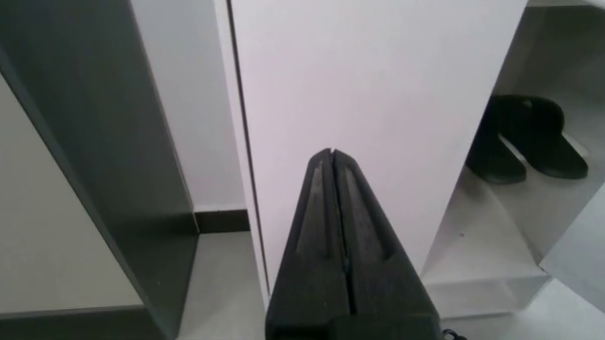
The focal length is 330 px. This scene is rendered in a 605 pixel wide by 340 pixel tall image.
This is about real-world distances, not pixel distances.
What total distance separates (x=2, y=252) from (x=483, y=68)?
1.914 ft

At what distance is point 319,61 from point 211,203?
0.523m

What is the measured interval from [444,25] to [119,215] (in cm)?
42.9

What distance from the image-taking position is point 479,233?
58.4 centimetres

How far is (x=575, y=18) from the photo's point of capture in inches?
18.23

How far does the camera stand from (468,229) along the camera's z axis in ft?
1.934

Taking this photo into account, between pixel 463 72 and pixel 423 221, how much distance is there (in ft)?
0.656

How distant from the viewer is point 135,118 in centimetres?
47.6

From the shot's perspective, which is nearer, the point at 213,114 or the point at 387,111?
the point at 387,111

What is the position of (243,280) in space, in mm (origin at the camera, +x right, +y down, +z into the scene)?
(-125, 232, 672)

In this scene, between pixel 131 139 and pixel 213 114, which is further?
pixel 213 114

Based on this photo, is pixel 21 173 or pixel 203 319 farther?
pixel 203 319

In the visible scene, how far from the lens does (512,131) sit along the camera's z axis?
47.4cm

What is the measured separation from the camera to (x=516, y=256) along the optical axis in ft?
1.791

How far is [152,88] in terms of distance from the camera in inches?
21.28

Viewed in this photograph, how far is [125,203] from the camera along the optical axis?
435 millimetres

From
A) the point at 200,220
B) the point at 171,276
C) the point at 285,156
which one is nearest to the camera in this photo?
the point at 285,156

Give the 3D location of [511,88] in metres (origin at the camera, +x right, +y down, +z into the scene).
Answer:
(0.381, -0.149, 0.583)

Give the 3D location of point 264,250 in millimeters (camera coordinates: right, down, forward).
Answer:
(-51, 108, 427)

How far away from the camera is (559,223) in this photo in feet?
1.605

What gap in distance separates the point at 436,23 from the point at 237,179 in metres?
0.511

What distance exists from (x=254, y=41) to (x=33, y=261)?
406 millimetres

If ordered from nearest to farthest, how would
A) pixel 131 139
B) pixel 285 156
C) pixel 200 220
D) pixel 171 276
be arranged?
pixel 285 156 < pixel 131 139 < pixel 171 276 < pixel 200 220
